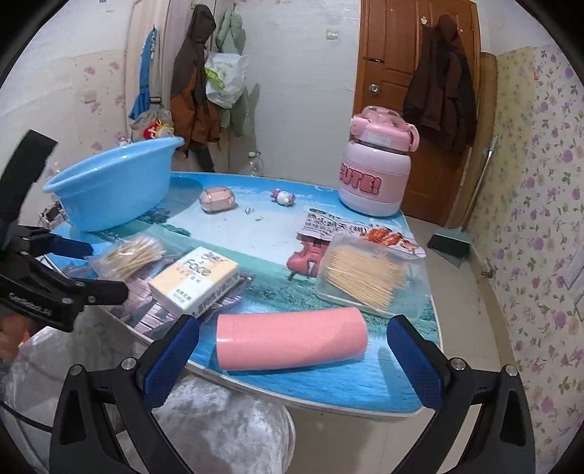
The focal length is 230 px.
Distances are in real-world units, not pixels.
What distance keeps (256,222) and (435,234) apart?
130.8cm

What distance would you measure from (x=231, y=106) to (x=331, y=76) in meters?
0.715

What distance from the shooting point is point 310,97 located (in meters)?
1.308

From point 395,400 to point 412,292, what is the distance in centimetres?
10.4

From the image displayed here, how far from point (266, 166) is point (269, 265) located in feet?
5.508

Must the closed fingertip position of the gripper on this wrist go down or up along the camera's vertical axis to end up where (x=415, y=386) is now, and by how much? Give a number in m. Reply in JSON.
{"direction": "down", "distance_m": 0.020}

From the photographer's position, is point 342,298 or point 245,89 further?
point 245,89

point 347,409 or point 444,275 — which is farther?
point 444,275

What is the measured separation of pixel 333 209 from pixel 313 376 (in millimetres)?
250

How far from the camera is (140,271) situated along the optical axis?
7.13 inches

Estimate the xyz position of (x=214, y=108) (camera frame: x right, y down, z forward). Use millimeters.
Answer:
(-460, -829, 1057)

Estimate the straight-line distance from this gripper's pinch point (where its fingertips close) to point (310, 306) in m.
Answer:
0.043

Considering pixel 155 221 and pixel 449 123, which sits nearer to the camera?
pixel 155 221

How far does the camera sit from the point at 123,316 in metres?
0.136

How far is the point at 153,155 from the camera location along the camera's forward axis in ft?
0.724

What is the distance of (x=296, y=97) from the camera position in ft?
4.383

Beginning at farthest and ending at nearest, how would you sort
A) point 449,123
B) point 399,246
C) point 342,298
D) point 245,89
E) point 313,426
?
point 245,89, point 449,123, point 313,426, point 399,246, point 342,298

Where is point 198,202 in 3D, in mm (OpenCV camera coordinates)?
(-143, -73, 313)

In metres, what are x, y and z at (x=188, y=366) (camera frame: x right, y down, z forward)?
(-0.068, 0.076, 0.120)

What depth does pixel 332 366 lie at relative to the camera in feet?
0.417

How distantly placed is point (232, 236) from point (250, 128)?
4.984ft

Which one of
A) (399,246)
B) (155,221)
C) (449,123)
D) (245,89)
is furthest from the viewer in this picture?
(245,89)

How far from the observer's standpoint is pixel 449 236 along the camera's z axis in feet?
3.751

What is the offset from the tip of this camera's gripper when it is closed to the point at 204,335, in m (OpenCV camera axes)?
(-0.062, 0.023, 0.009)

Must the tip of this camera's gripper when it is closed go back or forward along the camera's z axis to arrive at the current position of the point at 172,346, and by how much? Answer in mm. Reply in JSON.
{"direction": "back", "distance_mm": 52}

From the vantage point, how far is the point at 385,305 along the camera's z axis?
0.167 meters

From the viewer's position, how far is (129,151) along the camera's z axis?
33.2cm
